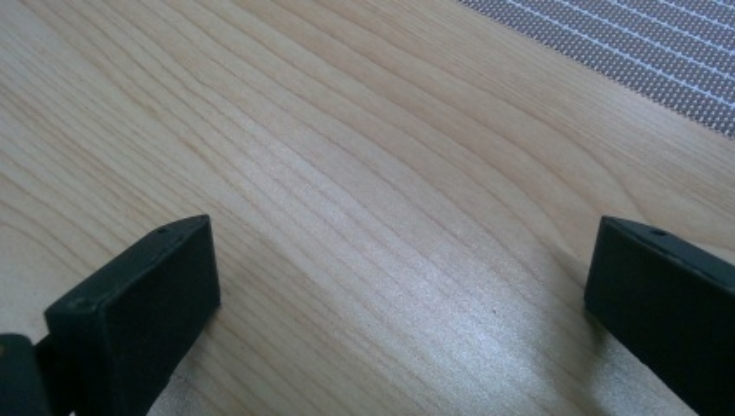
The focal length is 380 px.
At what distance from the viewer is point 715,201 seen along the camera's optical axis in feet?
0.354

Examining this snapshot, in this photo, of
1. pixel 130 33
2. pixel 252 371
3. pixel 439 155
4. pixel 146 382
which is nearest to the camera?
pixel 146 382

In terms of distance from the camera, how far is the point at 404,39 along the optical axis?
0.138 metres

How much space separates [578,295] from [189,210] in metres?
0.107

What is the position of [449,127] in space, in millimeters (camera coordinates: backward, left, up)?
(-120, -26, 25)

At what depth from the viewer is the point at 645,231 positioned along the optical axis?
73 mm

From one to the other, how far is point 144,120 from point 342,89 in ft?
0.213

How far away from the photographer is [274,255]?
0.101 meters

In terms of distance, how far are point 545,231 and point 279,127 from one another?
0.085 meters

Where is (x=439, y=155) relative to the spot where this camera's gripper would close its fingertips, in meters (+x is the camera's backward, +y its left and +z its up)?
(-0.003, -0.013, 0.022)

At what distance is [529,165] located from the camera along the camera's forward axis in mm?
113

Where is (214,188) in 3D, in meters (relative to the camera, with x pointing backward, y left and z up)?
(-0.110, 0.045, 0.006)

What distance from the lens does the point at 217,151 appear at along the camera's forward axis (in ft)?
0.379

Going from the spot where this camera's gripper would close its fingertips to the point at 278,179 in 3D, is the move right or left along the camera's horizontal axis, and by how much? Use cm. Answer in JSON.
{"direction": "left", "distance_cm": 3.5}

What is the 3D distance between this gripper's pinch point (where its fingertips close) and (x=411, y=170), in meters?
0.018

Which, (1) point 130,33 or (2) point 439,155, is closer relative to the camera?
(2) point 439,155

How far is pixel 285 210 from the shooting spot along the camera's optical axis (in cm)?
10.7

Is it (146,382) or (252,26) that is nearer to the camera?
(146,382)

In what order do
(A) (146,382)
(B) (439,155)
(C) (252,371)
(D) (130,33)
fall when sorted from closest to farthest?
(A) (146,382) < (C) (252,371) < (B) (439,155) < (D) (130,33)

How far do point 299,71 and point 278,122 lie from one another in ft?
0.074

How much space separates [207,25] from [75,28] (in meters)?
0.050

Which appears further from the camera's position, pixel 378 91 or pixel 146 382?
pixel 378 91

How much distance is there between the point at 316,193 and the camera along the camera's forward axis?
4.29 inches

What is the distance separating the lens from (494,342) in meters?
0.091

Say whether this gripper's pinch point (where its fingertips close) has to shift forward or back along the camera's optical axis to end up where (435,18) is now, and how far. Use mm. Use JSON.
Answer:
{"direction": "forward", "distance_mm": 30}

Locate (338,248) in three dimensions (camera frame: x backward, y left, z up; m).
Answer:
(-0.101, 0.007, -0.011)

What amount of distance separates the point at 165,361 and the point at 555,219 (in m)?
0.100
